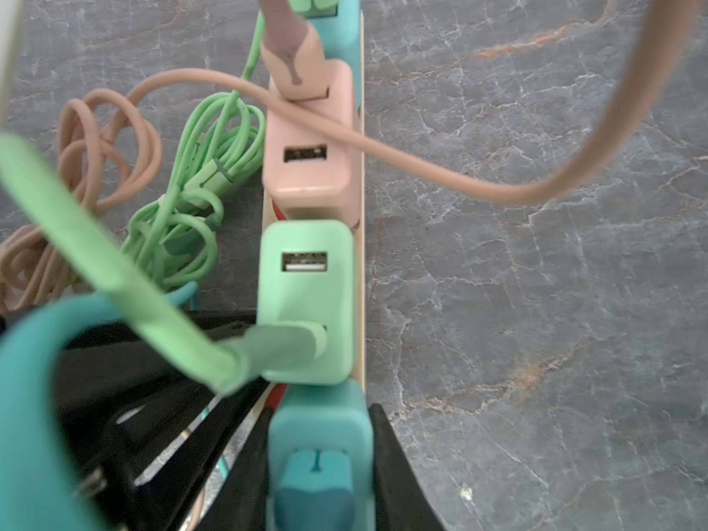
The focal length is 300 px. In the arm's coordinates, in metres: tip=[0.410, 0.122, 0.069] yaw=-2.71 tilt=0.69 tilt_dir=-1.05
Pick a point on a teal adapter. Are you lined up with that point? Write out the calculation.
Teal adapter: pixel (320, 428)
Where the gripper would land if lowered straight down: (318, 428)
Offset right in the image ≈ 0.003 m
Offset up in the image ≈ 0.006 m
Image right, in the arm's axes = (cos(yaw), sin(yaw)) = (cos(-2.71), sin(-2.71)) = (-0.908, -0.418)
Image up, in the arm's axes = (-sin(yaw), cos(yaw)) = (0.418, -0.908)
Move = offset right × image right + offset up × image up = 0.003 × (-0.908, -0.418) + 0.006 × (0.418, -0.908) = (0.000, -0.007) m
New position = tip + move = (0.410, 0.122) + (0.000, -0.007) = (0.410, 0.115) m
Distance to move = √(0.000² + (-0.007)²) = 0.007 m
Lined up (within 0.02 m)? 0.007 < 0.02, so yes
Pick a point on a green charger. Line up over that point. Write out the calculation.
Green charger: pixel (308, 262)
Where the gripper would land if lowered straight down: (318, 428)
Offset right in the image ≈ -0.001 m
Offset up in the image ≈ 0.045 m
Image right, in the arm's axes = (cos(yaw), sin(yaw)) = (cos(-2.71), sin(-2.71)) = (-0.908, -0.418)
Image up, in the arm's axes = (-sin(yaw), cos(yaw)) = (0.418, -0.908)
Move = offset right × image right + offset up × image up = -0.001 × (-0.908, -0.418) + 0.045 × (0.418, -0.908) = (0.020, -0.040) m
New position = tip + move = (0.410, 0.122) + (0.020, -0.040) = (0.430, 0.082) m
Distance to move = √(0.020² + (-0.040)²) = 0.045 m
Lined up already (within 0.02 m)? 0.045 ≥ 0.02, so no
